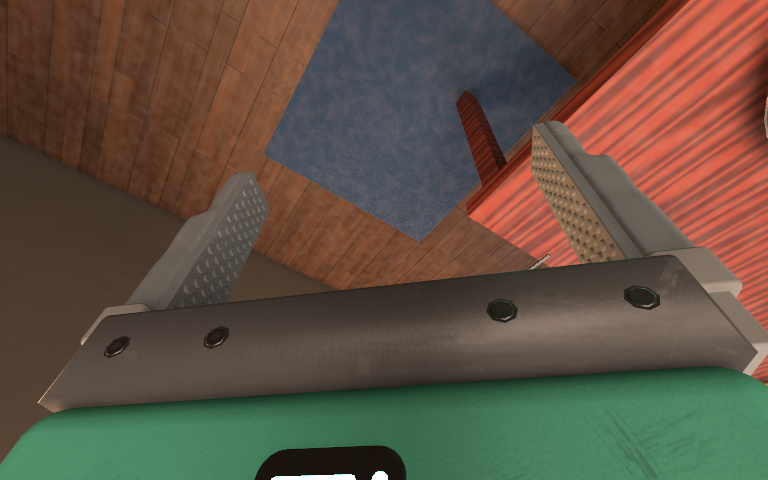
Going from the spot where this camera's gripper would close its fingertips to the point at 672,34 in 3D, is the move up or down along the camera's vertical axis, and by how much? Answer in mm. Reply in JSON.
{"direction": "up", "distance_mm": 311}

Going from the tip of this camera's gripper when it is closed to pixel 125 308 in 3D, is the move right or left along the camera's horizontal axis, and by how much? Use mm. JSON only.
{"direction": "left", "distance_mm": 67}

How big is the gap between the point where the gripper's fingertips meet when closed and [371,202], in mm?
1583

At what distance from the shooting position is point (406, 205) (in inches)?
68.06

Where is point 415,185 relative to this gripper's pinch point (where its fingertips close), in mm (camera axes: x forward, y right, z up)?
(1508, 140, 217)

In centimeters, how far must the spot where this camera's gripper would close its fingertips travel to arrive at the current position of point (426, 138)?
142.8

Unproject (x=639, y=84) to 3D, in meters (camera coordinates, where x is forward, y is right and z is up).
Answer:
(0.659, 0.458, 0.279)

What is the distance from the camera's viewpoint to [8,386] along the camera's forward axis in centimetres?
110.1

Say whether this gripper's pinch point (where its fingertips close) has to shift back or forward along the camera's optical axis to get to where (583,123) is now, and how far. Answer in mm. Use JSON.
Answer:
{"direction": "forward", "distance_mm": 558}

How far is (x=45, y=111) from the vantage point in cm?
151.4

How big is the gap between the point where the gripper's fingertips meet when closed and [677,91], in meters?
0.776

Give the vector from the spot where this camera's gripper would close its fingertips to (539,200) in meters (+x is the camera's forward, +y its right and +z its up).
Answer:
(0.673, 0.346, 0.060)

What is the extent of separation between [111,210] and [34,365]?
2.396 ft

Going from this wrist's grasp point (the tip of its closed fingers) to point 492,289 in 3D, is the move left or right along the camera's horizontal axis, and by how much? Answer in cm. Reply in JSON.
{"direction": "right", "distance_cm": 1.6}

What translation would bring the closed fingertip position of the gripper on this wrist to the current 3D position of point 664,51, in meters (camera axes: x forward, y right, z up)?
(0.474, 0.474, 0.292)

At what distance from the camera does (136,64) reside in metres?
1.383

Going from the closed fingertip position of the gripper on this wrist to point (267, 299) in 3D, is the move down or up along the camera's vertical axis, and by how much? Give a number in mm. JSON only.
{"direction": "down", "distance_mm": 40}

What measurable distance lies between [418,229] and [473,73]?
0.747 meters

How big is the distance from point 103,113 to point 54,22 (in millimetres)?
326

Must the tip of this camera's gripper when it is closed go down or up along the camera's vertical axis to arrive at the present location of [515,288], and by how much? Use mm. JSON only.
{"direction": "down", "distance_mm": 37}
